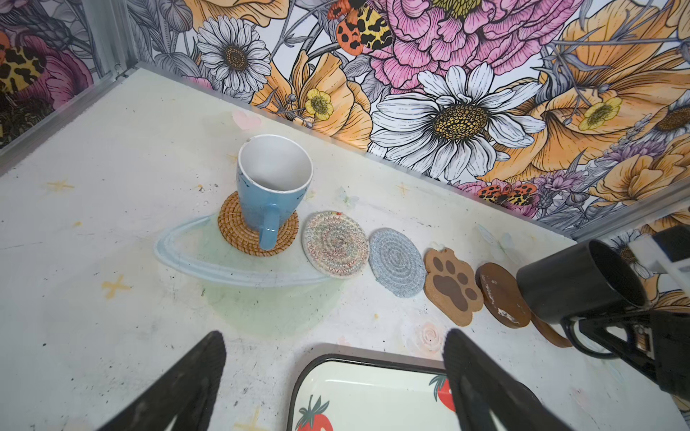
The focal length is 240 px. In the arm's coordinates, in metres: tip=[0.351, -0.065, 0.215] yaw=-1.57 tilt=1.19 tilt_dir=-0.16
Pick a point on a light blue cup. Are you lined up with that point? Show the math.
Light blue cup: pixel (274, 163)
Where the gripper would land if lowered straight down: (257, 395)
Error right in the picture ≈ -0.034 m, after correcting for the viewing angle (in raw pixels, the point is right of the landing spot)
Error up in the picture ≈ 0.218 m
Picture right, in the arm's axes = (cos(yaw), sin(yaw)) = (cos(-1.57), sin(-1.57)) = (0.001, -1.000)
Picture up, in the arm's axes = (-sin(yaw), cos(yaw)) = (1.000, 0.001)
Move = error right * picture right + error up * picture up = -0.034 * (0.001, -1.000) + 0.218 * (1.000, 0.001) = (0.218, 0.034) m
Goal = tip + move = (0.351, -0.065) + (0.218, 0.034) = (0.569, -0.031) m
Distance to move = sqrt(0.218^2 + 0.034^2) = 0.221 m
Lined up (within 0.02 m)? 0.221 >= 0.02, so no
